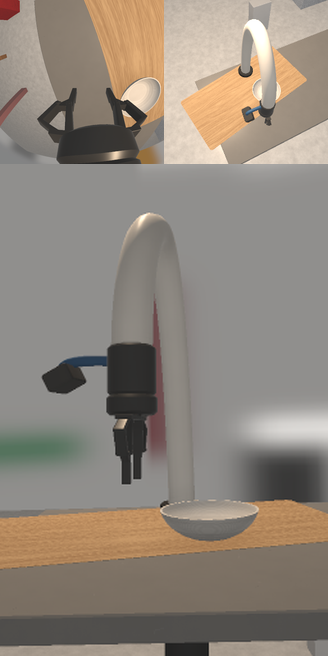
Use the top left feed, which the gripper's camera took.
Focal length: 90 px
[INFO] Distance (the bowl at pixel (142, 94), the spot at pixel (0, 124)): 51.8 in
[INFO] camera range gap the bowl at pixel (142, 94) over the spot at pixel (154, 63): 2.0 in
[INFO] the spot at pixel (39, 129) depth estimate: 73.7 in
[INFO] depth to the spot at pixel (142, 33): 7.1 in
